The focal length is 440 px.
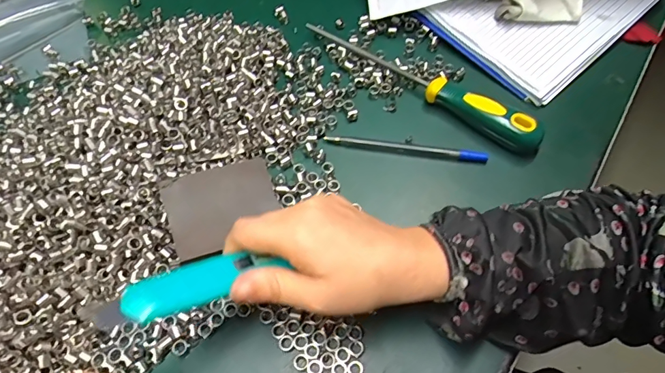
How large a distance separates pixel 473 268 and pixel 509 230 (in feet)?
0.137

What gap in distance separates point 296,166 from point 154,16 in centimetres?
26.0

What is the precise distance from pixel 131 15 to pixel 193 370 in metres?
0.383

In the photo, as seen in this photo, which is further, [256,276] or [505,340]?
[505,340]

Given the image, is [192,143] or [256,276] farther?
[192,143]

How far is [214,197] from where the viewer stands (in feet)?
1.092

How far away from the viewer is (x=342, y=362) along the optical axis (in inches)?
11.88

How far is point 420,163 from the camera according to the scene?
1.274ft

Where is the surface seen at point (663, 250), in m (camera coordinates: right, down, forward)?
(0.201, 0.039, 0.270)

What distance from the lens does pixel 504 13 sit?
439 millimetres

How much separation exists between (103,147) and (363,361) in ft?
0.850

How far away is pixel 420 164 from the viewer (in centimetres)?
38.8

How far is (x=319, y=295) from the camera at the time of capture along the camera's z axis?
0.817 ft

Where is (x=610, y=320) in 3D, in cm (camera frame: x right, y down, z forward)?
(17.7, 8.5, 28.2)

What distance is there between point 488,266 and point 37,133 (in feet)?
1.252

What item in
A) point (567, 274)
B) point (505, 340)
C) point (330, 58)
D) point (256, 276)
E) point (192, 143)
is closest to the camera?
point (256, 276)

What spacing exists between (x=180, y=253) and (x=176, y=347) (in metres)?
0.068

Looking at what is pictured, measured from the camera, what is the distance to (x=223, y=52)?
0.420 meters

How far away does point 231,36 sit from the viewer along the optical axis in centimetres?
44.6

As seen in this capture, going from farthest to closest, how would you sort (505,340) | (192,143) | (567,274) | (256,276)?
(192,143), (505,340), (567,274), (256,276)

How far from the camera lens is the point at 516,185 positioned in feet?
1.285

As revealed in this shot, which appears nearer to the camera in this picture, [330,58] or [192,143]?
[192,143]

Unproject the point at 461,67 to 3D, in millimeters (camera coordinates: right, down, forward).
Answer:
(125, -115, 430)
